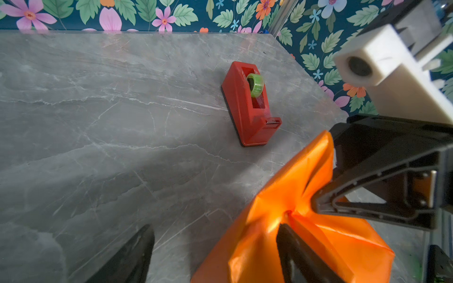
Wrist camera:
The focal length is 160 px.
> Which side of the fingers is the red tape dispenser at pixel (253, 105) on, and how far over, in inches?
2.5 inches to the right to line up with the red tape dispenser at pixel (253, 105).
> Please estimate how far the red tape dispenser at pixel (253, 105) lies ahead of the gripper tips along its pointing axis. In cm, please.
About 23.8 centimeters along the axis.
